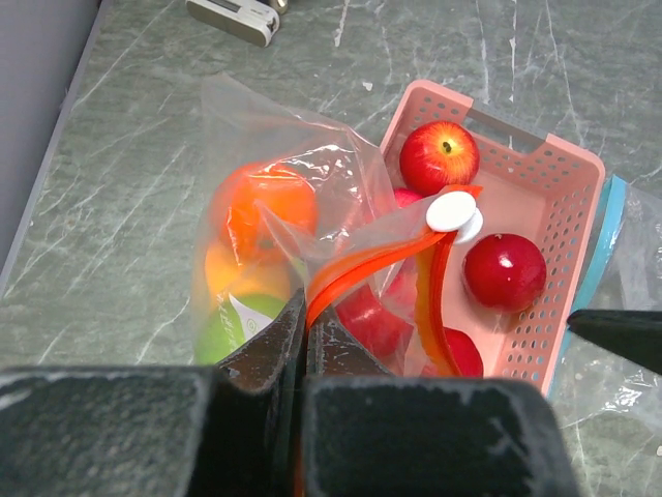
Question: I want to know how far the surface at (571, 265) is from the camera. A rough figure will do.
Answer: In camera coordinates, the surface at (571, 265) has a depth of 37cm.

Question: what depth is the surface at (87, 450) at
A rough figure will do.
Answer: Seen from the camera, the surface at (87, 450) lies at a depth of 3cm.

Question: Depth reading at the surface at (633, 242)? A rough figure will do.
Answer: From the viewpoint of this photo, the surface at (633, 242) is 46cm away.

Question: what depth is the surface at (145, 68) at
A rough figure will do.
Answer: The camera sees the surface at (145, 68) at a depth of 46cm.

